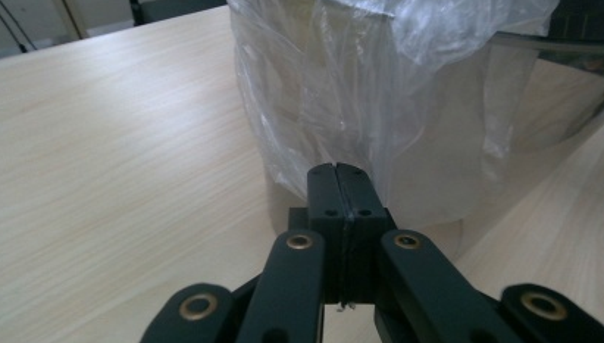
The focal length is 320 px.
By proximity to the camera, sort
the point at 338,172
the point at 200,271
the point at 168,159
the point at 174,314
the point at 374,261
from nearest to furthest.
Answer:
the point at 174,314
the point at 374,261
the point at 338,172
the point at 200,271
the point at 168,159

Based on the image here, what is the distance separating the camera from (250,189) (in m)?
0.238

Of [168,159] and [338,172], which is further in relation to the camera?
[168,159]

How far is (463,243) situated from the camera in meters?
0.219

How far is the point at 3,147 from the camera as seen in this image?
0.251 meters

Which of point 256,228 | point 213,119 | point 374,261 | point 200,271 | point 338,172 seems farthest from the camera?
point 213,119

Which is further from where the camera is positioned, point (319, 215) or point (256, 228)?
point (256, 228)

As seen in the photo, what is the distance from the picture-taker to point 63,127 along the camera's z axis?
272mm

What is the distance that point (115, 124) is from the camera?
0.913 ft

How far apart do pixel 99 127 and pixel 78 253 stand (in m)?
0.126

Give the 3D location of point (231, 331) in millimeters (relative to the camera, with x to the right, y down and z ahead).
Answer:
(-12, 28, 56)

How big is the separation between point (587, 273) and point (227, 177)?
256 mm

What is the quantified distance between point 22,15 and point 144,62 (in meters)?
1.192

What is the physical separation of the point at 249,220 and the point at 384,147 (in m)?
0.125

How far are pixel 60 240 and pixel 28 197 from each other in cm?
5.0

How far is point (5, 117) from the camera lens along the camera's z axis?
0.909 feet

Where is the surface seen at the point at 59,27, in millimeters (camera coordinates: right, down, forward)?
(-931, -553, 1217)

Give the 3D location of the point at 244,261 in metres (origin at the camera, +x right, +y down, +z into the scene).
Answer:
(-0.036, 0.056, 0.199)

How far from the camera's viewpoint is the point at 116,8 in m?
1.304

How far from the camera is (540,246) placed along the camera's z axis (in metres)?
0.220

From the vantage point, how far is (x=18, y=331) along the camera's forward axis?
6.43 inches

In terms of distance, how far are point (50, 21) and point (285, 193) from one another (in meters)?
1.449

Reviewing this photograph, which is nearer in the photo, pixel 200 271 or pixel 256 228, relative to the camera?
pixel 200 271
